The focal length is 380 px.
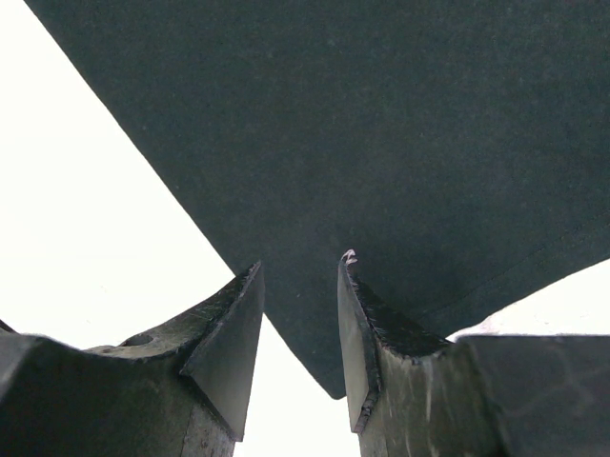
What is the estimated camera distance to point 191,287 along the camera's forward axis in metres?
0.227

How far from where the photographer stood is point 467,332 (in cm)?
22.1

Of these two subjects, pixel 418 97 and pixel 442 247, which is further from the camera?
pixel 442 247

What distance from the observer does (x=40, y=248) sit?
226mm

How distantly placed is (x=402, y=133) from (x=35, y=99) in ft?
0.637

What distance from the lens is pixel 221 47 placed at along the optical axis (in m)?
0.182

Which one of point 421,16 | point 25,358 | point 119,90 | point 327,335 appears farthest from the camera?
point 327,335

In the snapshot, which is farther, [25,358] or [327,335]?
[327,335]

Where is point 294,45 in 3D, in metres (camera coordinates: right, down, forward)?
(-0.009, -0.087, 0.179)

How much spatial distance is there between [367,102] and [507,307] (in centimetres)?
14.2

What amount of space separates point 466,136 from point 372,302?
12.3 cm

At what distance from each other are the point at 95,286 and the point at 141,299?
0.030 metres

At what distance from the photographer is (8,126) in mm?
203

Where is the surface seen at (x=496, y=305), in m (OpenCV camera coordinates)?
(0.105, 0.045, 0.214)

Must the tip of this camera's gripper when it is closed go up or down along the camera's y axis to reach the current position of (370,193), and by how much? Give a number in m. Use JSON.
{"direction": "up", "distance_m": 0.036}

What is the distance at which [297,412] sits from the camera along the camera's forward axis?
9.88 inches

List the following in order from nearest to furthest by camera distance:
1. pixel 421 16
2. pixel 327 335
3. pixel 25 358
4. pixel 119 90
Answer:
pixel 25 358 → pixel 421 16 → pixel 119 90 → pixel 327 335

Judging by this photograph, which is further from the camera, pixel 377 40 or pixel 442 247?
pixel 442 247

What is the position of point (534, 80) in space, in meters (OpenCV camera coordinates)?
(0.106, -0.070, 0.177)

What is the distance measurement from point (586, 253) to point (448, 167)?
3.59 inches

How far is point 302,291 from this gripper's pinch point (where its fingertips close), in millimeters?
74

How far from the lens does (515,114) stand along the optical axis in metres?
0.182

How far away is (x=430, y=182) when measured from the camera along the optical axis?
19.5 centimetres

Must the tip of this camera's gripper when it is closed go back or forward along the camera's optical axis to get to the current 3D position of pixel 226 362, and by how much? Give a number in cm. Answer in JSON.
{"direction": "back", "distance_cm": 5.9}

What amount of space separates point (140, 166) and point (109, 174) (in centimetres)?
2.0

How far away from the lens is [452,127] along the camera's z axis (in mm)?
186

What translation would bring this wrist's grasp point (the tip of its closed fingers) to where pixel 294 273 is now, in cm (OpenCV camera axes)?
(-0.5, 0.9, 6.8)
